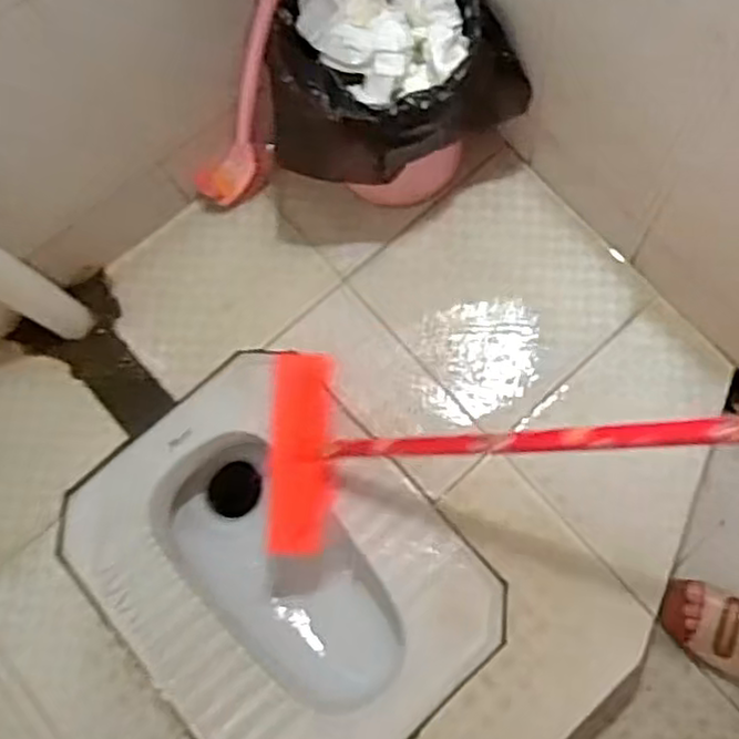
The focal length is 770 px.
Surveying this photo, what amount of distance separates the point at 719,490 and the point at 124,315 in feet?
2.772

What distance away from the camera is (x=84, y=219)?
1.005 m

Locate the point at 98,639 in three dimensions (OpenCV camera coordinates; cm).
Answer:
(-31.1, 31.5, 96.7)

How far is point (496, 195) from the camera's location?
1051mm

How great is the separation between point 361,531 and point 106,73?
0.593m

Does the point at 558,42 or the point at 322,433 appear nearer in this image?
the point at 558,42

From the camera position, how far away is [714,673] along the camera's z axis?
3.235 feet

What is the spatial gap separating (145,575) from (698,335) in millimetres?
749

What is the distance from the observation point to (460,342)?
1014mm

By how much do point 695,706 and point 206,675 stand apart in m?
0.624

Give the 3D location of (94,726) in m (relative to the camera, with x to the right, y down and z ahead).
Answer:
(-0.306, 0.404, 0.944)

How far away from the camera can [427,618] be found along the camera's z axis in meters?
0.943

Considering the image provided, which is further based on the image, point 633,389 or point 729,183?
point 633,389

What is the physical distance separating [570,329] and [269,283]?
407 mm

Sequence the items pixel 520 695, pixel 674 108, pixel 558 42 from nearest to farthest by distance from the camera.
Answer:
pixel 674 108, pixel 558 42, pixel 520 695

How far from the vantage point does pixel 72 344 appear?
41.60 inches

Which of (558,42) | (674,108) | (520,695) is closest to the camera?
(674,108)

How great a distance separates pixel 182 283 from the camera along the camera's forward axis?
1070 millimetres

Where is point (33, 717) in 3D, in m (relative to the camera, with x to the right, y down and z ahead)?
(-0.374, 0.393, 0.950)

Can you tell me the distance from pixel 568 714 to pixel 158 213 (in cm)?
81.7

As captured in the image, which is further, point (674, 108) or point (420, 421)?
point (420, 421)

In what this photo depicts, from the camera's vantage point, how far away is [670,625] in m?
1.016

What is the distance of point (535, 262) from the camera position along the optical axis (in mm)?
1017
